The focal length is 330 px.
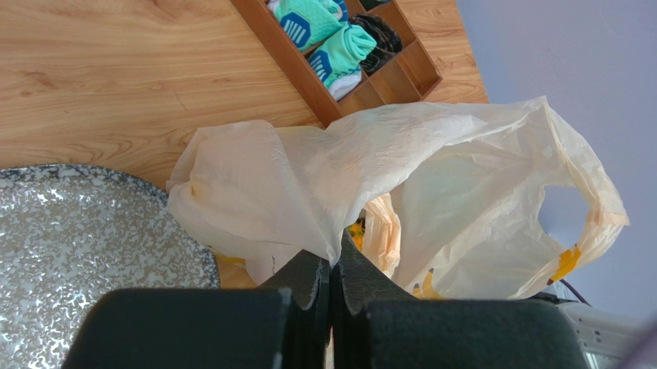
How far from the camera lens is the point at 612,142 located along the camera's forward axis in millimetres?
682

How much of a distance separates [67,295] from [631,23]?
0.953 metres

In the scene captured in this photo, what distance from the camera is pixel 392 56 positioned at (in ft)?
1.727

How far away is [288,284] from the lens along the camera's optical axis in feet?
0.261

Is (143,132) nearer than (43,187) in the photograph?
No

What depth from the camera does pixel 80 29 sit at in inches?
13.93

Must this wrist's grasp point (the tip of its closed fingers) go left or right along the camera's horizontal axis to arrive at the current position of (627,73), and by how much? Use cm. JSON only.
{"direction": "right", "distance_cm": 57.1}

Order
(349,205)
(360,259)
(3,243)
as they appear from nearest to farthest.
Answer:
(360,259) < (349,205) < (3,243)

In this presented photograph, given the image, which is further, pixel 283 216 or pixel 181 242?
pixel 181 242

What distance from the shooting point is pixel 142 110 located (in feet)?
1.230

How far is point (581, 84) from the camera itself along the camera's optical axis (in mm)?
694

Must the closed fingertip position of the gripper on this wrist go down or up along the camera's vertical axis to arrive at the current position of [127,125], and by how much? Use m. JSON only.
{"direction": "up", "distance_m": 0.088}

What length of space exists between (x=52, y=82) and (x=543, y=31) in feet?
2.844

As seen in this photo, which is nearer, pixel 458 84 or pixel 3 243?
pixel 3 243

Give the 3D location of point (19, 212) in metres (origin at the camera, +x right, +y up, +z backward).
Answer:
(-0.282, -0.022, -0.296)

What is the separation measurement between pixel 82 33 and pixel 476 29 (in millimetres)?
803

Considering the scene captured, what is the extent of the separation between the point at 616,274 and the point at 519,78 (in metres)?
0.496

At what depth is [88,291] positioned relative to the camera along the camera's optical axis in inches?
12.34

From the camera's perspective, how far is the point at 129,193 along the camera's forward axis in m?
0.342

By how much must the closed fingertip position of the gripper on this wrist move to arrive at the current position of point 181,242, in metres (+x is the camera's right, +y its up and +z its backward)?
(-0.165, -0.041, -0.214)

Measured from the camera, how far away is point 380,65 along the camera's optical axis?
52.6 centimetres

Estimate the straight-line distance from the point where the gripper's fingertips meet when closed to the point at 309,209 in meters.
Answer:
0.031

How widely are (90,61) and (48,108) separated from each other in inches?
2.64

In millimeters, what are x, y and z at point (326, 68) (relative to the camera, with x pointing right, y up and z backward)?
(-9, 165, -460)

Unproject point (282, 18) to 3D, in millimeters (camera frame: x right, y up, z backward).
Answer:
(-66, 222, -434)

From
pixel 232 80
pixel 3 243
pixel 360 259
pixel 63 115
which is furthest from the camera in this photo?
pixel 232 80

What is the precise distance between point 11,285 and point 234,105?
0.287 meters
